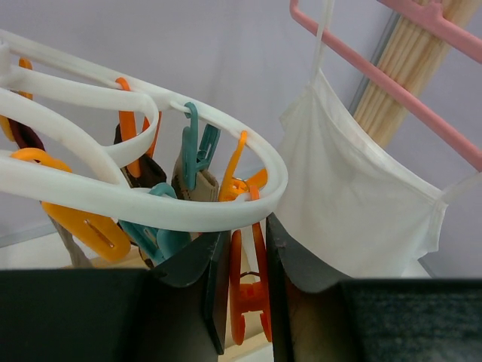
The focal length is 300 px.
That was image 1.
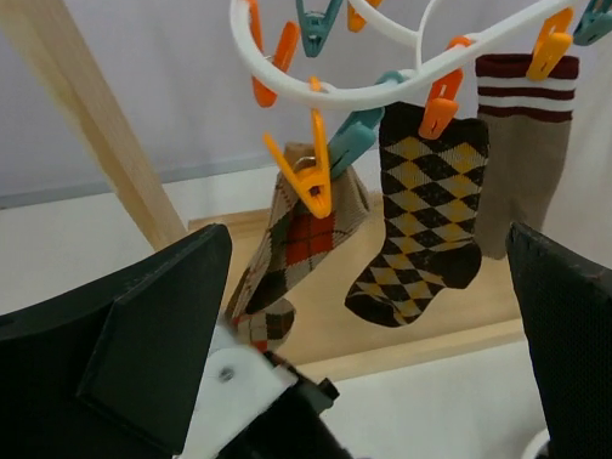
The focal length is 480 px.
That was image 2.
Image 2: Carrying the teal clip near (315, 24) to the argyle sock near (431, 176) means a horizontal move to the right in the frame.
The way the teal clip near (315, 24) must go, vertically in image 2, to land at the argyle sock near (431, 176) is down.
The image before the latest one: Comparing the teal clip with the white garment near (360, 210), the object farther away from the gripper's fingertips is the white garment.
